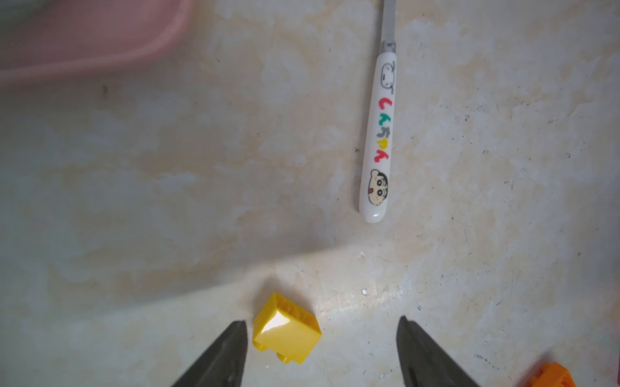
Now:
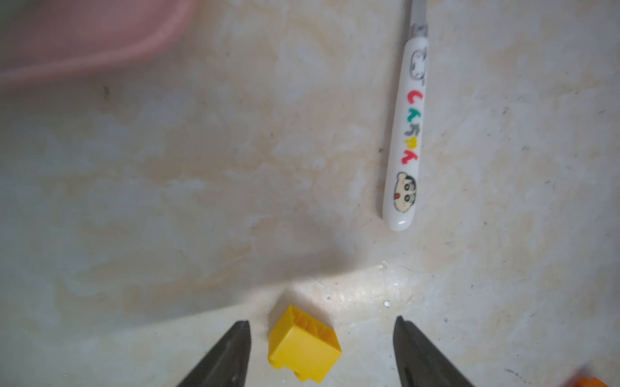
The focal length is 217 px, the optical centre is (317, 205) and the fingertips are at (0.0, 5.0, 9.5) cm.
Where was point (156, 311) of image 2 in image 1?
[146, 296]
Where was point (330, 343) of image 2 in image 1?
[311, 326]
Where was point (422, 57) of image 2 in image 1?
[391, 70]
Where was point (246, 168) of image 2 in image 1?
[234, 163]
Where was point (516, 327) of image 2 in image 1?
[483, 315]
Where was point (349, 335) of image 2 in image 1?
[330, 321]
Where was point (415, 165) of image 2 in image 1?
[387, 164]
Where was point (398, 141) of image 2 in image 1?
[372, 141]
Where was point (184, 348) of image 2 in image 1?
[172, 333]
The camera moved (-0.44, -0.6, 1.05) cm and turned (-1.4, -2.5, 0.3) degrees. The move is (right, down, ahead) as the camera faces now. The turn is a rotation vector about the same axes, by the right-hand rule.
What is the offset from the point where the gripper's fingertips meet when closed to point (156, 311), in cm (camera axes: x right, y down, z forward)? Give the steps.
Match in image 1: (146, 296)
Lens distortion: small
Corrected for the turn = (146, 296) rotated by (1.4, 2.5, -0.3) degrees = (163, 288)
Disparity in y = 288 − 311 = -23 px
Pixels from centre = 288 − 205 = 83 px
Depth = (focal length × move down − pixels from centre × move ahead) / disparity = (217 × (-0.6) − 83 × 1.05) / (-23) = (-130.2 − 87.15) / (-23) = -217.35 / (-23) = 9.4 cm
Right of the camera ≈ -7.0 cm
Down from the camera ≈ 4.3 cm
Offset = (right, down, depth) − fingertips = (-7.0, 4.3, 9.4) − (0.0, 5.0, 9.5) = (-7.0, -0.7, -0.1) cm
Between the fingers? no
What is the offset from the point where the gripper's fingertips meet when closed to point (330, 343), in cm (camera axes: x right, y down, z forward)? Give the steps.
Match in image 1: (311, 326)
Lens distortion: small
Corrected for the turn = (311, 326) rotated by (1.4, 2.5, -0.3) degrees = (321, 319)
Disparity in y = 319 − 343 = -24 px
Pixels from centre = 319 − 205 = 114 px
Depth = (focal length × move down − pixels from centre × move ahead) / disparity = (217 × (-0.6) − 114 × 1.05) / (-24) = (-130.2 − 119.7) / (-24) = -249.9 / (-24) = 10.4 cm
Right of the camera ≈ 0.6 cm
Down from the camera ≈ 6.2 cm
Offset = (right, down, depth) − fingertips = (0.6, 6.2, 10.4) − (0.0, 5.0, 9.5) = (0.6, 1.2, 0.9) cm
Between the fingers? maybe
